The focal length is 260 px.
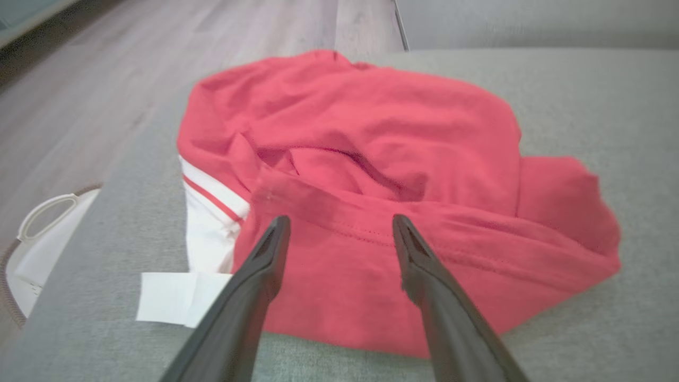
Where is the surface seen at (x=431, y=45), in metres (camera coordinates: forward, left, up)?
(0.604, -0.215, 0.373)

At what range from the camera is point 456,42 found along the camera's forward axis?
49.7cm

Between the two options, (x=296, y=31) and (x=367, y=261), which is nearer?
(x=367, y=261)

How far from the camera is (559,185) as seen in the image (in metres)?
0.112

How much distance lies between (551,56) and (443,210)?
293mm

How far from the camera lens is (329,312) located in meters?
0.119

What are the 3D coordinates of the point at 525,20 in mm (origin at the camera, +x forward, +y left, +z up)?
(425, -316, 312)

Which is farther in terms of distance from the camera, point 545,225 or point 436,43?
point 436,43

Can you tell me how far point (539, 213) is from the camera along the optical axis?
4.48 inches

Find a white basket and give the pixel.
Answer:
[48, 212]

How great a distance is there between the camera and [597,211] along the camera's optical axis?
11.8cm

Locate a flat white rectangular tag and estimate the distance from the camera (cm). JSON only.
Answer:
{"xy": [180, 296], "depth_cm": 13.3}

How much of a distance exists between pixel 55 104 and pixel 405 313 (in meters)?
1.505

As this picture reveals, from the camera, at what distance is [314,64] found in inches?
8.66

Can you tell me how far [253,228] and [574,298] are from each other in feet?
0.554

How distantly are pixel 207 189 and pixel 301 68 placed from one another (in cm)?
12.9

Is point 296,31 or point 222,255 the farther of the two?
point 296,31

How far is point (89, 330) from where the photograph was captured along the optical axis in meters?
0.147

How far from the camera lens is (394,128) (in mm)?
147
